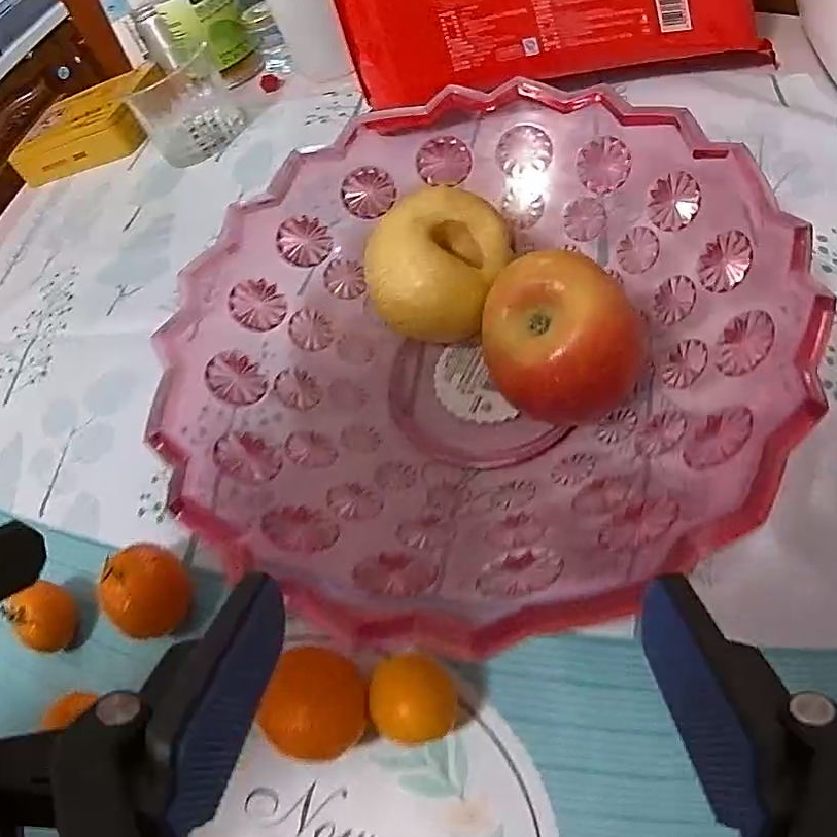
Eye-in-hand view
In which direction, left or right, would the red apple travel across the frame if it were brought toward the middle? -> Left.
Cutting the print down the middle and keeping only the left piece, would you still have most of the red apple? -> No.
